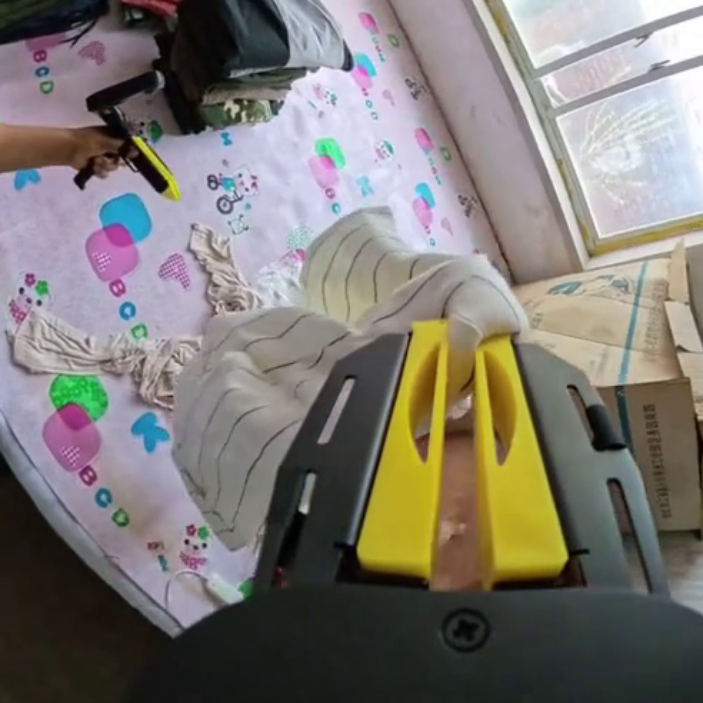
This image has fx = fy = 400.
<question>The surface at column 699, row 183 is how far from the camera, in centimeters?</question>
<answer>approximately 148.2 centimeters</answer>
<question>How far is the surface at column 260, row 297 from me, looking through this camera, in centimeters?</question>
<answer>approximately 123.2 centimeters</answer>
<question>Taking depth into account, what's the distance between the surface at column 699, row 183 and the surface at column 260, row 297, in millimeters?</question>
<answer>approximately 2263 millimeters</answer>
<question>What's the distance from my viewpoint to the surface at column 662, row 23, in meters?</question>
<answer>approximately 1.153 meters</answer>
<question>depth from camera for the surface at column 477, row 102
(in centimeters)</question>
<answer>approximately 189.0 centimeters</answer>
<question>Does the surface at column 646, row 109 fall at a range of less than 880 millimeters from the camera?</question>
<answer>no</answer>
